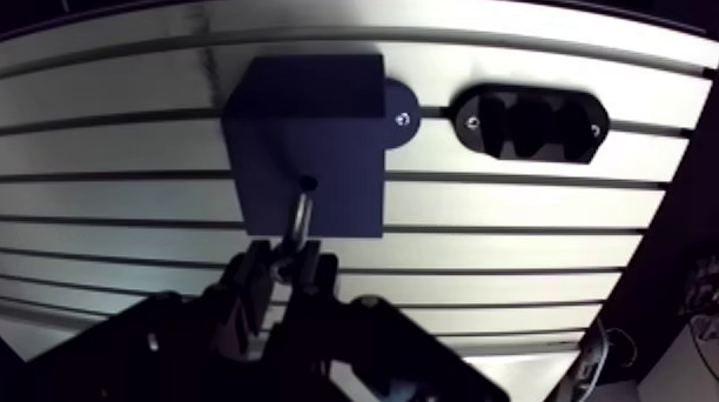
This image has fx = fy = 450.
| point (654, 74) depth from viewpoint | 235 mm. |
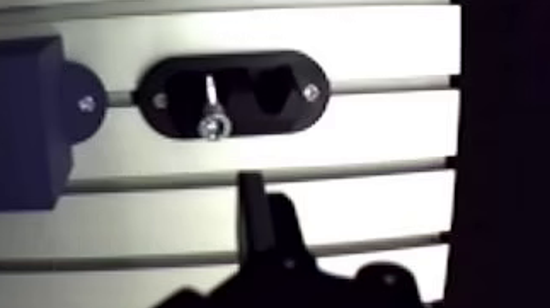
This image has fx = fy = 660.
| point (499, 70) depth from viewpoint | 1424 mm. |
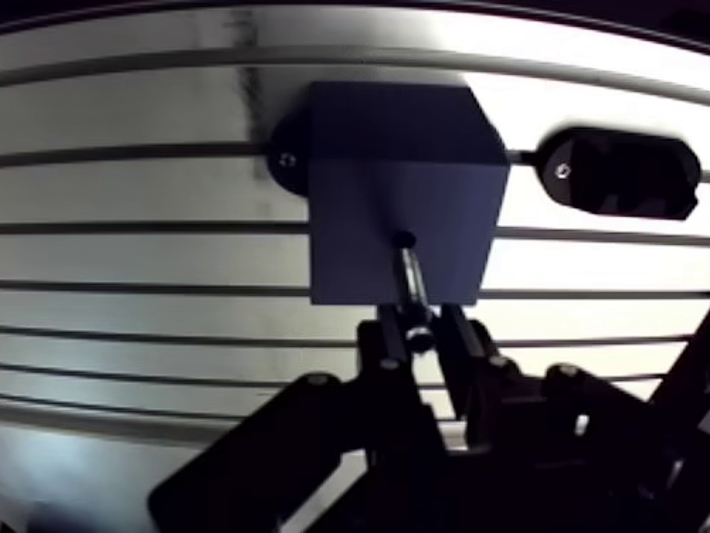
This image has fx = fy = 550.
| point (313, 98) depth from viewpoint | 225 mm. |
